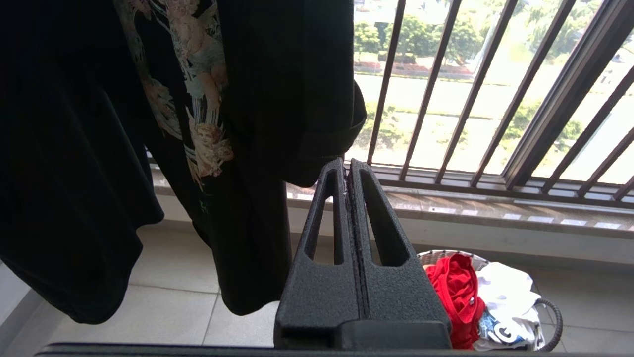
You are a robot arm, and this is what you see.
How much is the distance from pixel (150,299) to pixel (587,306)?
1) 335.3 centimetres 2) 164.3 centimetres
2) 164.3 centimetres
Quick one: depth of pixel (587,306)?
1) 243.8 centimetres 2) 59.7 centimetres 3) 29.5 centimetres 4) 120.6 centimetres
4) 120.6 centimetres
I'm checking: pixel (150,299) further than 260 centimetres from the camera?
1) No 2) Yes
1) No
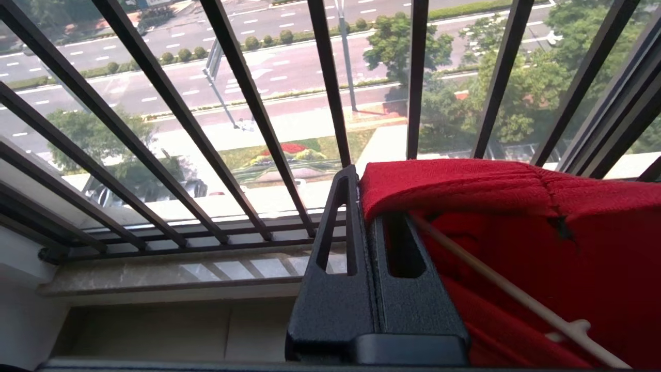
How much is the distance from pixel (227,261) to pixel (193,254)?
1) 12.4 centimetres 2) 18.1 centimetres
1) 12.4 centimetres
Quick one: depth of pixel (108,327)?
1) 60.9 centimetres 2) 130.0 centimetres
2) 130.0 centimetres
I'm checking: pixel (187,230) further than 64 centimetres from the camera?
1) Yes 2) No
1) Yes
